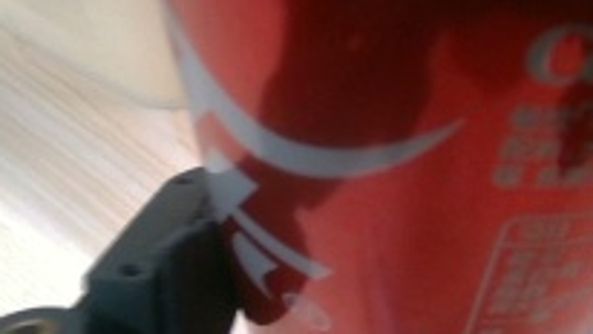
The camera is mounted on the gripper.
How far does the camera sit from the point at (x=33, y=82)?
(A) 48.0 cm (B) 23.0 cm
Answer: (B)
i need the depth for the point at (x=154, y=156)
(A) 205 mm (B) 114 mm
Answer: (A)
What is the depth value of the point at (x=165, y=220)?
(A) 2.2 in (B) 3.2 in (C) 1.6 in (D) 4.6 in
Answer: (B)
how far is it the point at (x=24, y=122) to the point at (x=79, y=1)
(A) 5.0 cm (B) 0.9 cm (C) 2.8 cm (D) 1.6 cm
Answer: (A)
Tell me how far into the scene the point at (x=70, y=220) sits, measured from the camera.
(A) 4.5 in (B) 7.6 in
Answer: (B)
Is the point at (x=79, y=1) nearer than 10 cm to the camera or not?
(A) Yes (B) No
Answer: (B)
